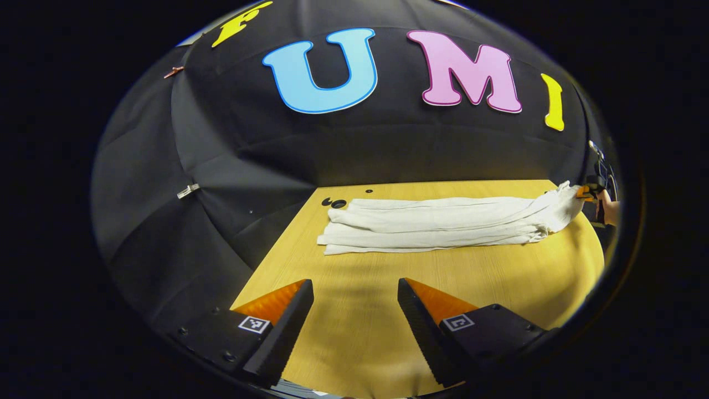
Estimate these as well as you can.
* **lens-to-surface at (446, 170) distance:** 0.55 m.
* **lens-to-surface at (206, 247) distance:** 0.53 m.
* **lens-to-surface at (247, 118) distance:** 0.47 m.
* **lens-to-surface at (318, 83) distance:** 0.37 m.
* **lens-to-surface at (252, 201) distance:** 0.68 m.
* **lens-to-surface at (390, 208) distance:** 0.54 m.
